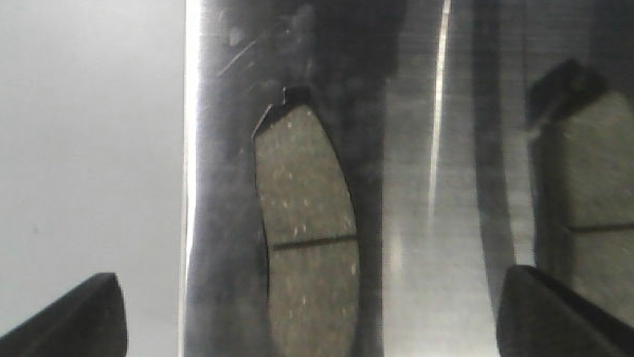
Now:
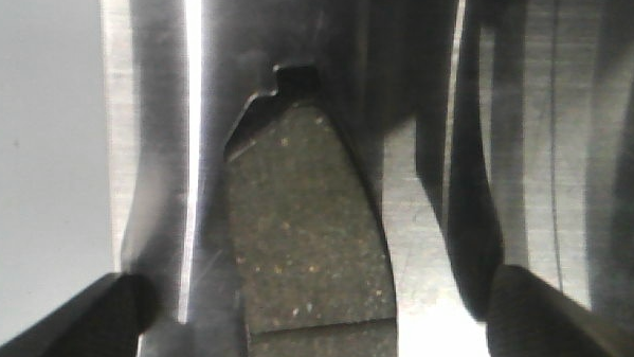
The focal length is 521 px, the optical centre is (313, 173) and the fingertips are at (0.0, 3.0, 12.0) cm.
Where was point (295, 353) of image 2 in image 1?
[296, 259]
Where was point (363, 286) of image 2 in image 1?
[336, 213]
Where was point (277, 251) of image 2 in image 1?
[285, 191]
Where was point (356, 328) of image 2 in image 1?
[333, 242]
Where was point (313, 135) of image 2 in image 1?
[306, 121]
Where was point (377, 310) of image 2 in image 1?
[346, 230]
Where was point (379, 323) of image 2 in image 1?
[347, 238]
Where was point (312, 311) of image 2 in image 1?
[306, 231]
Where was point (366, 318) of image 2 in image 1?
[339, 235]
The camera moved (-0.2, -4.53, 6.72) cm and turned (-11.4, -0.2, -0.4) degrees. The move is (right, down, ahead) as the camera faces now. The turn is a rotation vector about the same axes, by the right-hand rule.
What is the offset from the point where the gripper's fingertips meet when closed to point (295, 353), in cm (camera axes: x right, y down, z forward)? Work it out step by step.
In image 1: (296, 259)
Lens distortion: small
With the camera's turn undone = (296, 259) rotated by (11.4, 0.2, 0.4) degrees = (298, 154)
Shift in y = 154 − 353 = -199 px
Pixels from centre = 154 − 173 = -19 px
Depth = (focal length × move down − pixels from centre × move ahead) / shift = (521 × (-4.53) − (-19) × 6.72) / (-199) = (-2360.13 − (-127.68)) / (-199) = -2232.45 / (-199) = 11.2 cm
Right of the camera = (x − centre x) × depth / focal length = (295 − 313) × 11.2 / 521 = -0.4 cm
Down from the camera = (y − centre y) × depth / focal length = (353 − 173) × 11.2 / 521 = 3.9 cm
Offset = (right, down, depth) − fingertips = (-0.4, 3.9, 11.2) − (0.0, 3.0, 12.0) = (-0.4, 0.9, -0.8) cm
Between the fingers? yes
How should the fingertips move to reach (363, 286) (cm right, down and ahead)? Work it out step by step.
In image 1: (336, 213)
Lens distortion: small
With the camera's turn undone = (336, 213) rotated by (11.4, 0.2, 0.4) degrees = (338, 109)
Shift in y = 109 − 286 = -177 px
Pixels from centre = 109 − 173 = -64 px
Depth = (focal length × move down − pixels from centre × move ahead) / shift = (521 × (-4.53) − (-64) × 6.72) / (-177) = (-2360.13 − (-430.08)) / (-177) = -1930.05 / (-177) = 10.9 cm
Right of the camera = (x − centre x) × depth / focal length = (363 − 313) × 10.9 / 521 = 1.0 cm
Down from the camera = (y − centre y) × depth / focal length = (286 − 173) × 10.9 / 521 = 2.4 cm
Offset = (right, down, depth) − fingertips = (1.0, 2.4, 10.9) − (0.0, 3.0, 12.0) = (1.0, -0.6, -1.1) cm
Between the fingers? maybe
